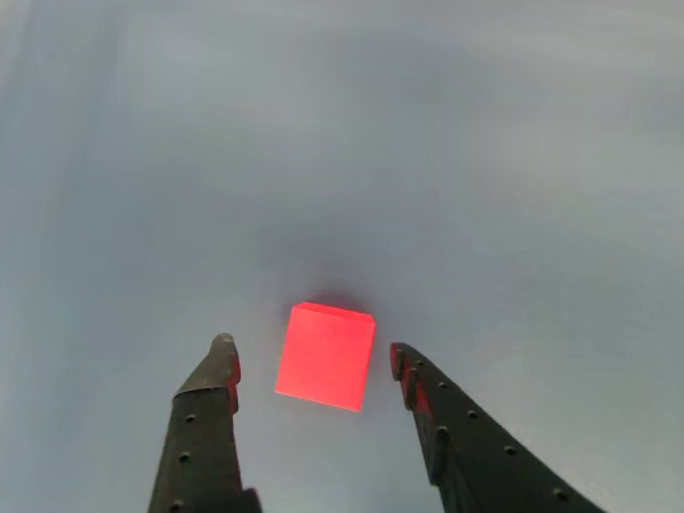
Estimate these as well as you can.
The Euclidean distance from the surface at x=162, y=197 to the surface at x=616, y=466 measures 26.0 cm.
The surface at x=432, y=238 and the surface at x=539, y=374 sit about 8.5 cm from each other.
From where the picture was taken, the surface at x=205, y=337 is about 15.9 cm away.
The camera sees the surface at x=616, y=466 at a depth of 15.8 cm.
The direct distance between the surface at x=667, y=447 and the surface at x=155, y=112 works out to 30.6 cm.
